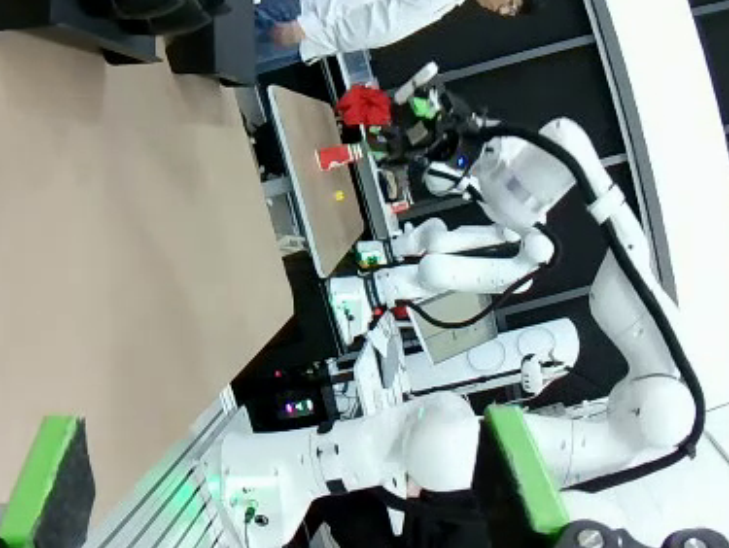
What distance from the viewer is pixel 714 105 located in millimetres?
4050

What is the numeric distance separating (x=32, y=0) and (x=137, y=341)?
12.65 inches

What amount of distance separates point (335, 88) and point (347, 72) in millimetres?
129

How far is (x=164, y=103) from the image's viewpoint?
83.4cm

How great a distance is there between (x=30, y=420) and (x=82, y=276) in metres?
0.156

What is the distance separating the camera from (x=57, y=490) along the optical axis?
0.116m

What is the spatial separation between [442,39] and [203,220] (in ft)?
13.001

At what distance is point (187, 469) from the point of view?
0.959 meters

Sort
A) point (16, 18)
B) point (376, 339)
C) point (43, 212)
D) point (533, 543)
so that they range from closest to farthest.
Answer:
point (533, 543)
point (16, 18)
point (43, 212)
point (376, 339)

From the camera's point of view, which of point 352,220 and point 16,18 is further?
point 352,220

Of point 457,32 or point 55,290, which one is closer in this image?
point 55,290

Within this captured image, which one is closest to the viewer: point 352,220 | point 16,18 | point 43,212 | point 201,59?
point 16,18

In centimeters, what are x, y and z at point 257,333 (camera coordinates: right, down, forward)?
(-15.0, 8.5, 98.6)

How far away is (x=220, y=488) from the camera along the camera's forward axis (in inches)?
39.62

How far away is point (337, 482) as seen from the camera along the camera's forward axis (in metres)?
1.031

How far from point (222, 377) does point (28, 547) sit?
73.4cm

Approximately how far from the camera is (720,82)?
158.19 inches

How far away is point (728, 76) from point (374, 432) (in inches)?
159.76

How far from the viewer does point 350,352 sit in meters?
2.218

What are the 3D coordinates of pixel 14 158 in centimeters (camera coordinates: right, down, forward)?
(-27.1, -8.9, 49.6)

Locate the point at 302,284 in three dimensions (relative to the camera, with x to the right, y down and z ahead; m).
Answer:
(-0.183, 0.032, 2.085)

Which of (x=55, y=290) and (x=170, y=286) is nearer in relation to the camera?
(x=55, y=290)

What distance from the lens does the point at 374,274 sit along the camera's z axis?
7.379 ft
